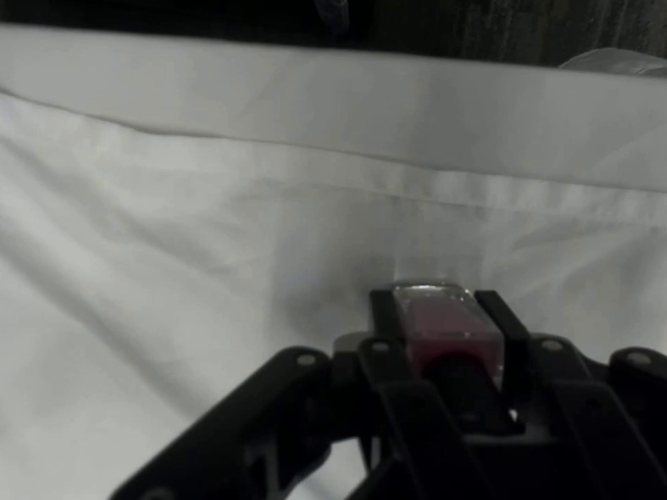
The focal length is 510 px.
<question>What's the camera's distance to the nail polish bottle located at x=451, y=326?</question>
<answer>14.2 centimetres</answer>
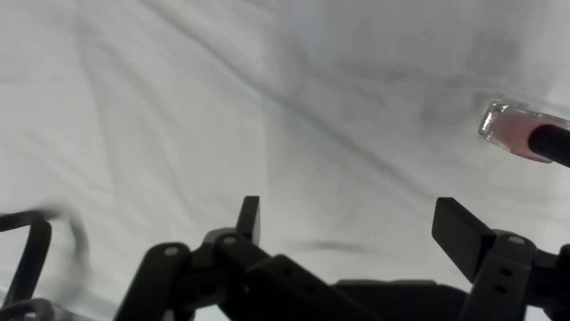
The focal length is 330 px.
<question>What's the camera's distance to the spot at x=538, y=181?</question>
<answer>24.7 centimetres</answer>
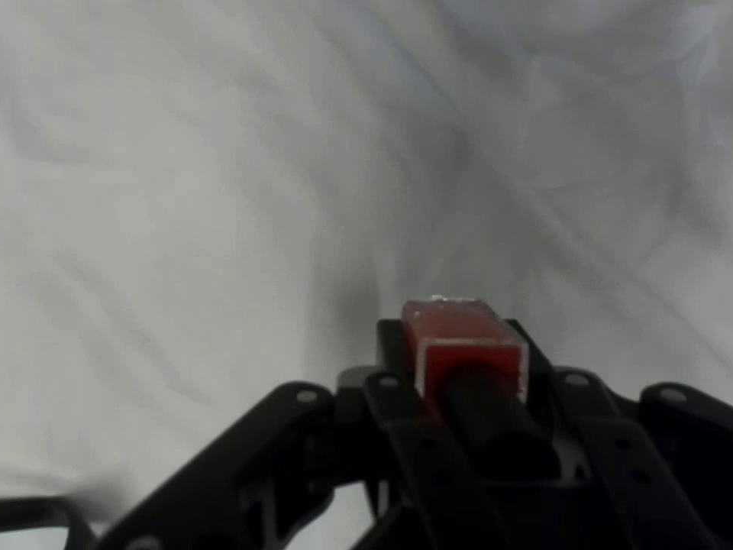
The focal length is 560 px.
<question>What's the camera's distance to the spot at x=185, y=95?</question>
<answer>19.8 centimetres</answer>
